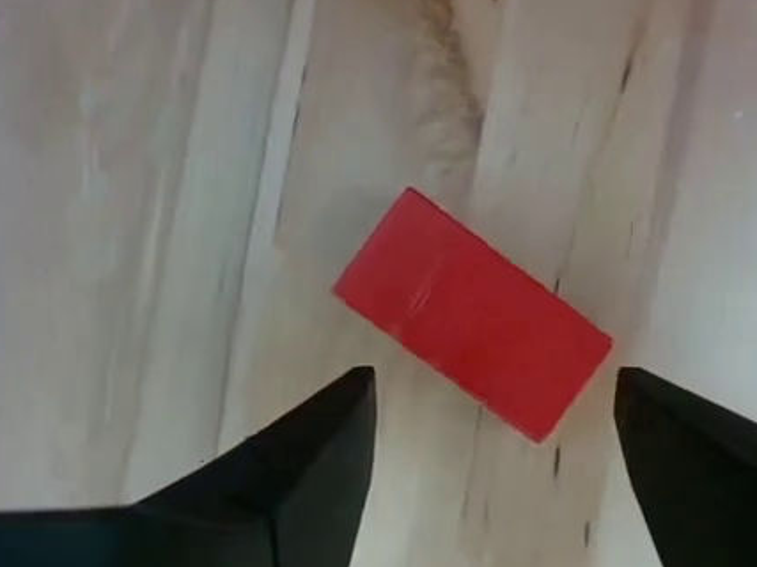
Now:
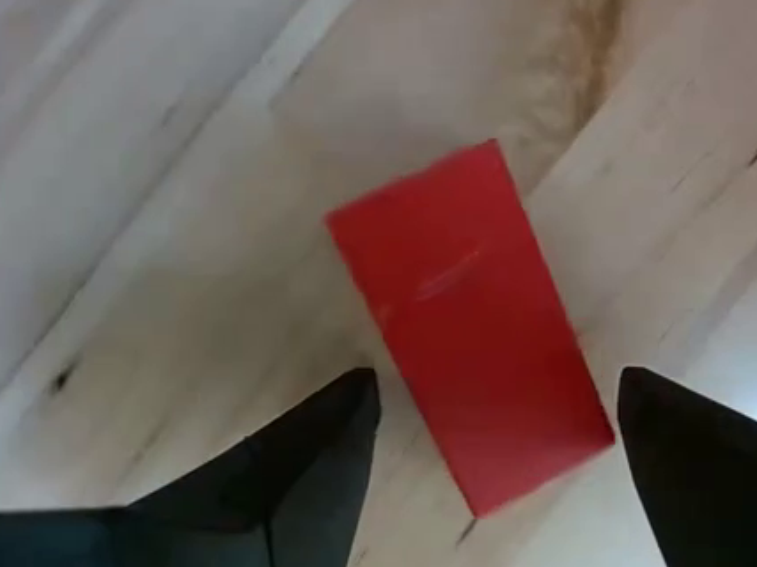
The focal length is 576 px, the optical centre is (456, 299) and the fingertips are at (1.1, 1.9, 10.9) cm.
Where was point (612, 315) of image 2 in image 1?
[577, 257]
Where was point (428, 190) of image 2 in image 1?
[387, 237]
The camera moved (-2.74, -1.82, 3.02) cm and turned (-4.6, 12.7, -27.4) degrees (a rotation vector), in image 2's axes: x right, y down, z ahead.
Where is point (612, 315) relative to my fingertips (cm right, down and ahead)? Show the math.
Match in image 1: (577, 257)
Lens distortion: small
Corrected for the turn = (577, 257) rotated by (4.6, -12.7, 27.4) degrees = (469, 243)
Shift in x = 469 − 612 = -143 px
Pixels from centre = 469 − 456 = 13 px
Depth = (focal length × move right − pixels from centre × move ahead) ÷ shift = (576 × (-2.74) − 13 × 3.02) ÷ (-143) = (-1578.24 − 39.26) ÷ (-143) = -1617.5 ÷ (-143) = 11.3 cm
Right of the camera = (x − centre x) × depth ÷ focal length = (612 − 456) × 11.3 ÷ 576 = 3.1 cm
Down from the camera = (y − centre y) × depth ÷ focal length = (315 − 299) × 11.3 ÷ 576 = 0.3 cm
From the fingertips = (right, down, depth) − fingertips = (3.1, 0.3, 11.3) − (1.1, 1.9, 10.9) = (2.0, -1.6, 0.4) cm
Between the fingers? maybe
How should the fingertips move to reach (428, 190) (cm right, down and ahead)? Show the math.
Match in image 1: (387, 237)
Lens distortion: small
Corrected for the turn = (387, 237) rotated by (4.6, -12.7, 27.4) degrees = (306, 130)
Shift in x = 306 − 428 = -122 px
Pixels from centre = 306 − 456 = -150 px
Depth = (focal length × move right − pixels from centre × move ahead) ÷ shift = (576 × (-2.74) − (-150) × 3.02) ÷ (-122) = (-1578.24 − (-453)) ÷ (-122) = -1125.24 ÷ (-122) = 9.2 cm
Right of the camera = (x − centre x) × depth ÷ focal length = (428 − 456) × 9.2 ÷ 576 = -0.4 cm
Down from the camera = (y − centre y) × depth ÷ focal length = (190 − 299) × 9.2 ÷ 576 = -1.7 cm
From the fingertips = (right, down, depth) − fingertips = (-0.4, -1.7, 9.2) − (1.1, 1.9, 10.9) = (-1.5, -3.6, -1.7) cm
Between the fingers? no
